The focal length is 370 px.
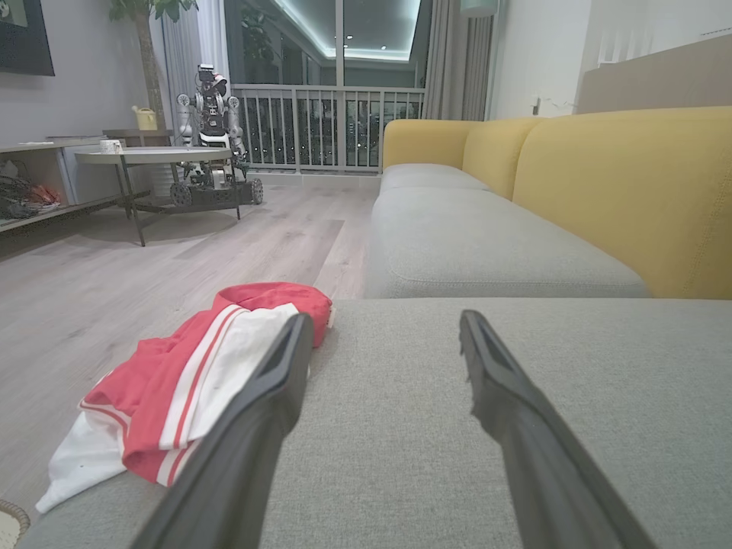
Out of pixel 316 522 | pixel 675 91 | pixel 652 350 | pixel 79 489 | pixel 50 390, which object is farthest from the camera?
pixel 675 91

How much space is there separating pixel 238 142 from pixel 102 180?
1.028m

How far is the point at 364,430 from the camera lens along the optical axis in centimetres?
29.7

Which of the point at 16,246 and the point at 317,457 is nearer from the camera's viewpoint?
the point at 317,457

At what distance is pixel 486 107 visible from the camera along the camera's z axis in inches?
138.70

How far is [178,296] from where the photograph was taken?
4.811 ft

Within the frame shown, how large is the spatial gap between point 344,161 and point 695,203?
3.785m

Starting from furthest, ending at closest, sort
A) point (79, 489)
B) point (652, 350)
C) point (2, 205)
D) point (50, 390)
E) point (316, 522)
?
point (2, 205)
point (50, 390)
point (652, 350)
point (79, 489)
point (316, 522)

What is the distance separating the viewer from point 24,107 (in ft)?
7.246

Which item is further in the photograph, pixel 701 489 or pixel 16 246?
pixel 16 246

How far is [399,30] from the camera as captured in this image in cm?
378.5

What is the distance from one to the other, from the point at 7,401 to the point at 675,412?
132.3 centimetres

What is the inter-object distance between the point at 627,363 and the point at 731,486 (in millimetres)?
142

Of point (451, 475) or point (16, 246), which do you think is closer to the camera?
point (451, 475)

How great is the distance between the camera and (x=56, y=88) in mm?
2423

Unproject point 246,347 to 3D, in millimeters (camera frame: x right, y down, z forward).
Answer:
(-105, 65, 331)

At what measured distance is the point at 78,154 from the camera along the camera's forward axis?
79.66 inches

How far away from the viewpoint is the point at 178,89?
3.581 metres

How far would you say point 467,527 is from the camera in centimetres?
22.4

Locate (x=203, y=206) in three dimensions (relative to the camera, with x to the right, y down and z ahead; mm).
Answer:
(-1162, -487, 2735)

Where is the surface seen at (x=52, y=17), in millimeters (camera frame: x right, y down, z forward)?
(-1984, -1629, 2381)

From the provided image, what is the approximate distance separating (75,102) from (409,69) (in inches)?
114.45

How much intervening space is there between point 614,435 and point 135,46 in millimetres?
4154
